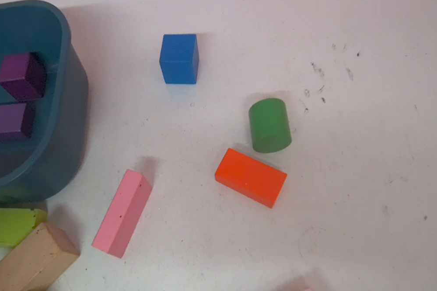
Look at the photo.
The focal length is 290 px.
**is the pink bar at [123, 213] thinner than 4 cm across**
Yes

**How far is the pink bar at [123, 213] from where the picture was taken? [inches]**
Roughly 8.7 in

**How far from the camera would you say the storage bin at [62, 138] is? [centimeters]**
Roughly 22.8 cm

